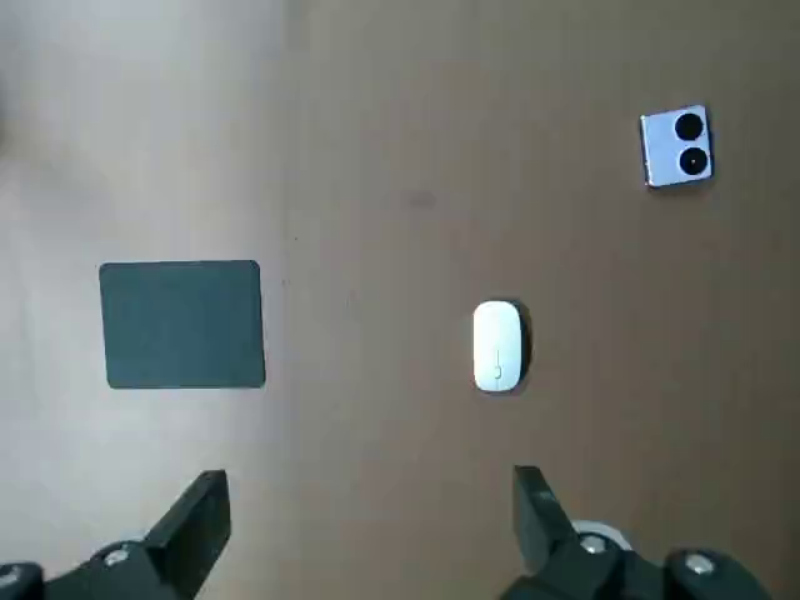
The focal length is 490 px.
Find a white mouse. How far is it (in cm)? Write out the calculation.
Position in the image: (495, 319)
Endpoints: (498, 301), (498, 391)
Span in the image = 391 - 301 = 90 px
Physical span ≈ 11.3 cm
Distance = focal length × physical span / span in the image = 490 × 11.3 / 90 = 61.5 cm
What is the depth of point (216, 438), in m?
0.627
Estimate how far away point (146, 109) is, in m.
0.593
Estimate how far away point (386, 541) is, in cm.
63.4
